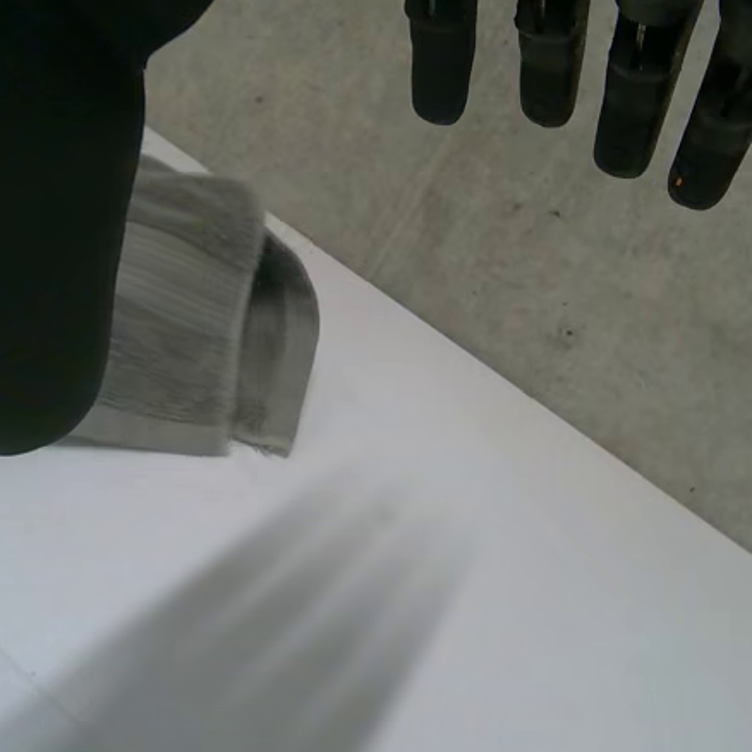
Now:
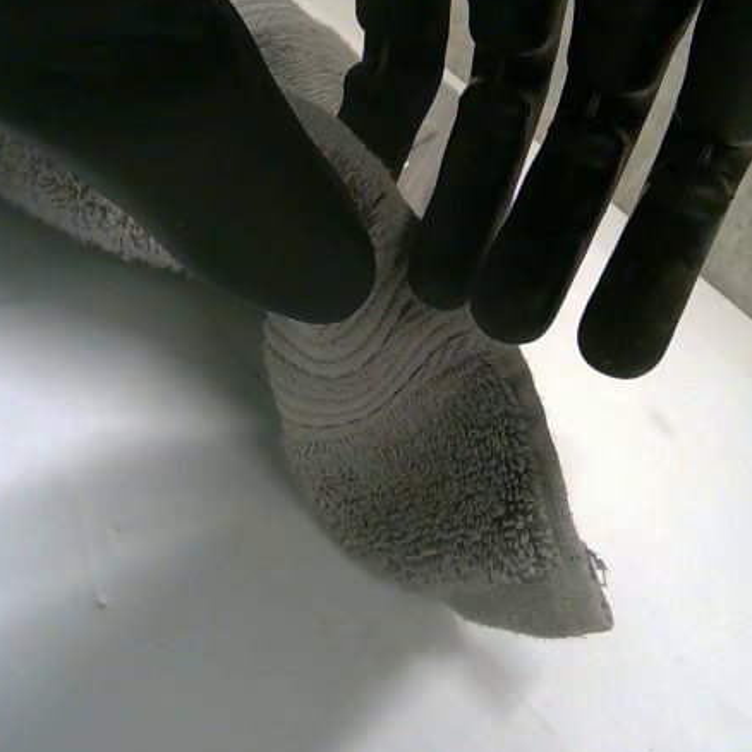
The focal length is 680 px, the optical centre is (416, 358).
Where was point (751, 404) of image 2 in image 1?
[487, 464]
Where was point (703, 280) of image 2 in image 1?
[450, 341]
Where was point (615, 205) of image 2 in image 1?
[370, 283]
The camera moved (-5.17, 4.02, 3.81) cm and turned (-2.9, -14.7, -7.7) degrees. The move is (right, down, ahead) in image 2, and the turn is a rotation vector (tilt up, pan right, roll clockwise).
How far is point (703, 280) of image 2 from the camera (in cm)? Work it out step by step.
In image 1: (450, 341)
Lens distortion: small
Without the rotation = (450, 341) rotated by (2.9, 14.7, 7.7) degrees = (636, 322)
Disparity in x = 636 - 703 = -67 px
Pixels from centre = 636 - 416 = 220 px
Depth = (focal length × move right - pixels from centre × move ahead) / disparity = (680 × (-5.17) - 220 × 3.81) / (-67) = (-3515.6 - 838.2) / (-67) = -4353.8 / (-67) = 65.0 cm
